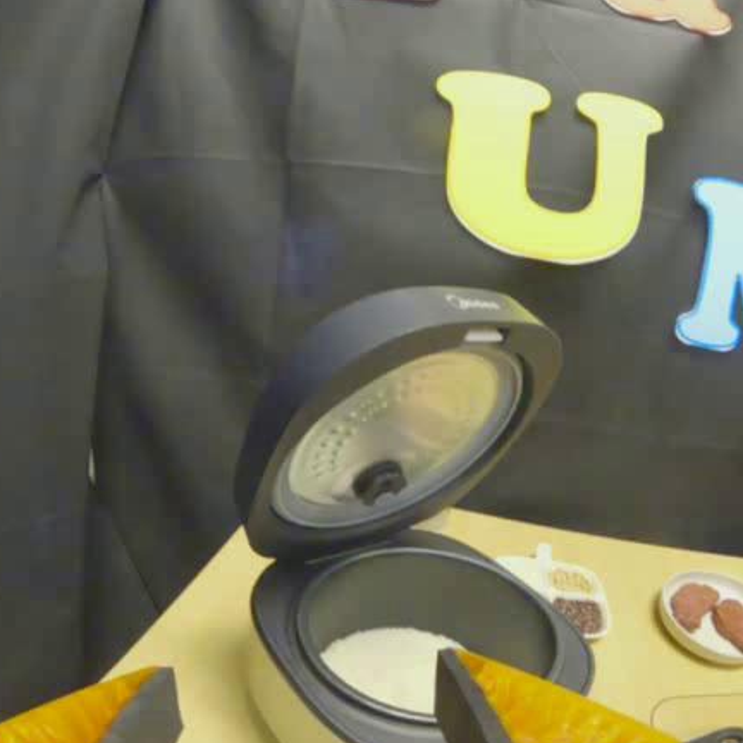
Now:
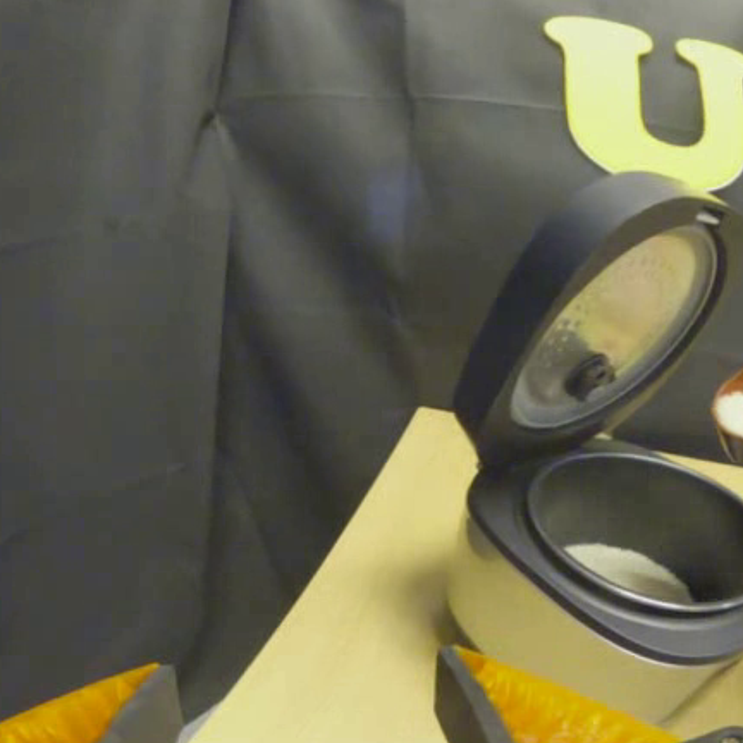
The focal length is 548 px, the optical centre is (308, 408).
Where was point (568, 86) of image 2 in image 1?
[451, 149]
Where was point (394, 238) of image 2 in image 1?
[263, 305]
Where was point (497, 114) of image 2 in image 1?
[374, 179]
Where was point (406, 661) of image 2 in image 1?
[208, 725]
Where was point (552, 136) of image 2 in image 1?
[429, 204]
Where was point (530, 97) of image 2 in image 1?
[410, 161]
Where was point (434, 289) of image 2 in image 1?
hidden
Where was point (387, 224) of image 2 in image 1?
[258, 291]
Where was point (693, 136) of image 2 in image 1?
[581, 201]
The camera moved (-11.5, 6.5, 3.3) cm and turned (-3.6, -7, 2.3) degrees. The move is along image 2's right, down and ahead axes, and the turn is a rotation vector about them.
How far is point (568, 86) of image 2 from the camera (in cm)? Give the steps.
Match in image 1: (451, 149)
Lens distortion: too large to triangulate
Depth ≈ 64.6 cm
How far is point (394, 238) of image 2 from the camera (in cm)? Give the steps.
Match in image 1: (263, 305)
Lens distortion: too large to triangulate
Depth ≈ 84.3 cm
